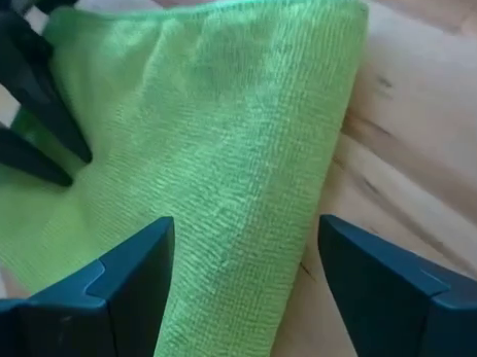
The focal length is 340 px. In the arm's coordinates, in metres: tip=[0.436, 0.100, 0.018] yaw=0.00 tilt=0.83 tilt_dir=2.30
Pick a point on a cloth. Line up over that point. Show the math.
Cloth: at (204, 87)
Where the gripper would land: (258, 230)
Error right in the picture ~ -0.026 m
Error up in the picture ~ 0.062 m
Picture right, in the arm's axes = (cos(yaw), sin(yaw)) = (cos(0.00), sin(0.00)) = (1.000, 0.000)
Picture up, in the arm's axes = (-sin(yaw), cos(yaw)) = (0.000, 1.000)
Move = error right * picture right + error up * picture up = -0.026 * (1.000, 0.000) + 0.062 * (0.000, 1.000) = (-0.026, 0.062) m
New position = tip + move = (0.436, 0.100) + (-0.026, 0.062) = (0.410, 0.162) m
Distance to move = sqrt((-0.026)**2 + 0.062**2) = 0.067 m
Lined up already (within 0.02 m)? 0.067 >= 0.02, so no
